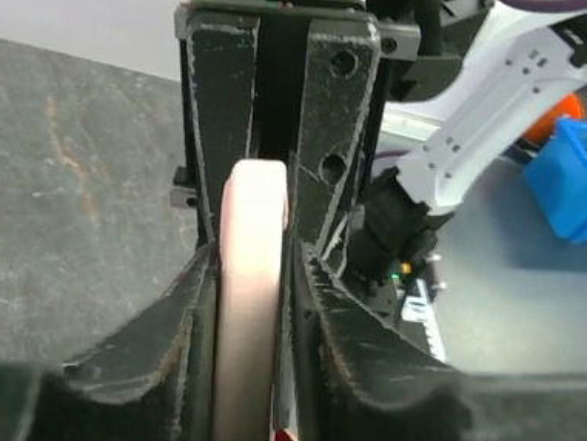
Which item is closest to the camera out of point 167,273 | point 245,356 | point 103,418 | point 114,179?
point 103,418

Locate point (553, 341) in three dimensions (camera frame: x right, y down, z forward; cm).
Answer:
(32.4, 15.0, 77.9)

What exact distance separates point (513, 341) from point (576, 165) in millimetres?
290

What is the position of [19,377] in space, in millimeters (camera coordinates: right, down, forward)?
(-16, 9, 35)

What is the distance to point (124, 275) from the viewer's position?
0.590 metres

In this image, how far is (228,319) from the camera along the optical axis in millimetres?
117

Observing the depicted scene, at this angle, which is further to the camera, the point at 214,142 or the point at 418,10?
the point at 418,10

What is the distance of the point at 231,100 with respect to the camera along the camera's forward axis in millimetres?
183

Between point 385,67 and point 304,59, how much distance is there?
30mm

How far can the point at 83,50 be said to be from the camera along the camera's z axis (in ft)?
2.591

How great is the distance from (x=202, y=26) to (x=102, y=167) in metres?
0.517

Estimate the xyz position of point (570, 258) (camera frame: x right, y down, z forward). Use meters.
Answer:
(0.402, 0.054, 0.901)

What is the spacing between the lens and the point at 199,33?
0.174 meters

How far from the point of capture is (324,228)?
191 millimetres

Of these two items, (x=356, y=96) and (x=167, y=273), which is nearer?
(x=356, y=96)

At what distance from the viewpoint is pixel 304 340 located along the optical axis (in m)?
0.099

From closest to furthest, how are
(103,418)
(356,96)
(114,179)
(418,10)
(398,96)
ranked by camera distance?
(103,418), (356,96), (418,10), (398,96), (114,179)

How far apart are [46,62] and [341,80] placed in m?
0.646

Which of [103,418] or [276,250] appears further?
[276,250]

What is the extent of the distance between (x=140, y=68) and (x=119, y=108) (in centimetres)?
10.8

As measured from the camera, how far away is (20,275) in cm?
54.6

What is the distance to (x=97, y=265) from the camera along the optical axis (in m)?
0.584

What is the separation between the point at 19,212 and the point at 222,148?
0.468 m
